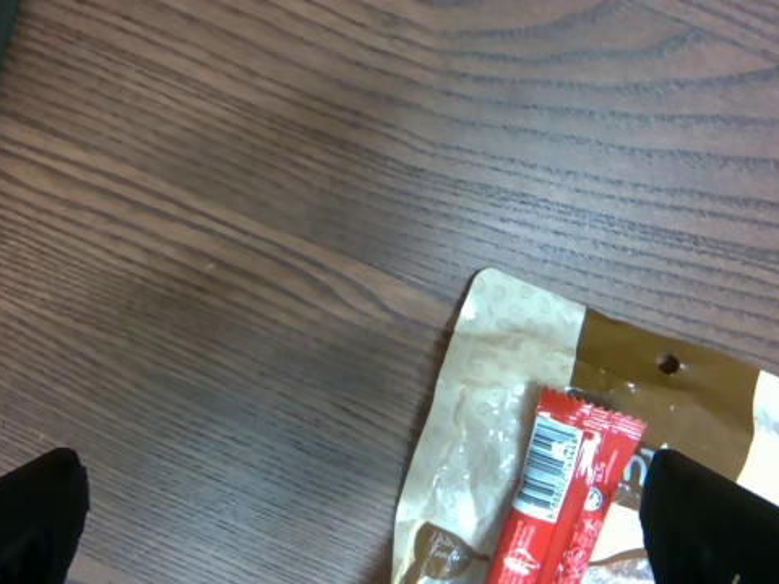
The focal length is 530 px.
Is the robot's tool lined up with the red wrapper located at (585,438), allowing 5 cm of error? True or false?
False
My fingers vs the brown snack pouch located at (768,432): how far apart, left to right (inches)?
5.9 in to the right, more or less.
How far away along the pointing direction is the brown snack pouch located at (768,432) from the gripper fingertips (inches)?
3.0 in in the pointing direction.
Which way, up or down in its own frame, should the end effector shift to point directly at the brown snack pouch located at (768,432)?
Move down.
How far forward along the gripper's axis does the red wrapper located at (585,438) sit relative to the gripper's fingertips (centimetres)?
6.2 cm more.
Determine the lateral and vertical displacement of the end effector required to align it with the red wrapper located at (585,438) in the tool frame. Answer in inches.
Move 2.9 in to the right and 1.8 in down.
